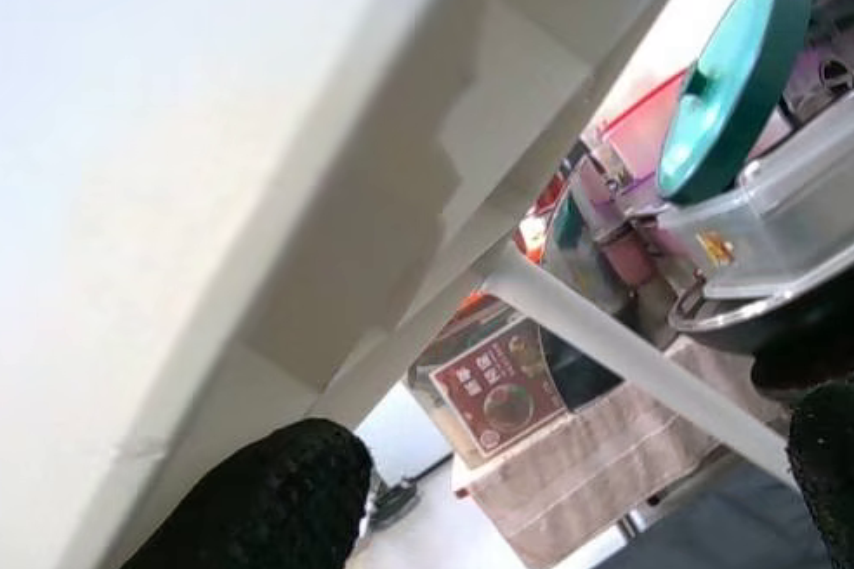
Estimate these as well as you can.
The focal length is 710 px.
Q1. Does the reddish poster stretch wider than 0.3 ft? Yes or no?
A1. Yes

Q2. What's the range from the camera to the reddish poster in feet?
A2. 4.1 ft

